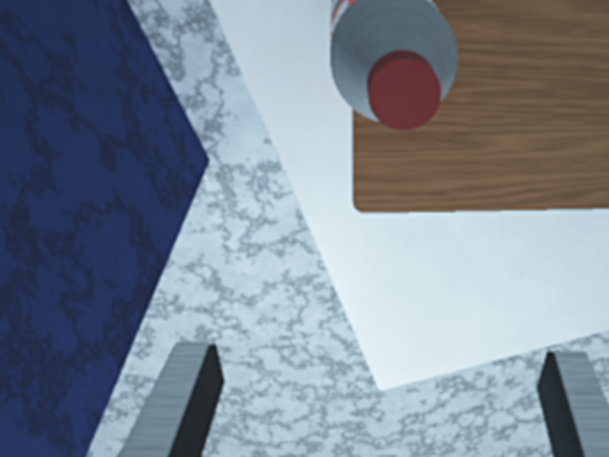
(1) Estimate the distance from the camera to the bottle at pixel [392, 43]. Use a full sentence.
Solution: The range from the camera to the bottle at pixel [392, 43] is 0.226 meters.
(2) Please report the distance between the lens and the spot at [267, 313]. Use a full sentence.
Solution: The spot at [267, 313] appears at a camera distance of 1.460 meters.
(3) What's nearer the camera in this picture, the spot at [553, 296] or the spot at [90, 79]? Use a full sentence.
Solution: Measured from the camera, the closer of the spot at [553, 296] and the spot at [90, 79] is the spot at [553, 296].
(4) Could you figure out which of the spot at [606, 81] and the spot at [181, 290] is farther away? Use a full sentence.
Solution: Comparing how far the spot at [606, 81] and the spot at [181, 290] are from the camera, the farther is the spot at [181, 290].
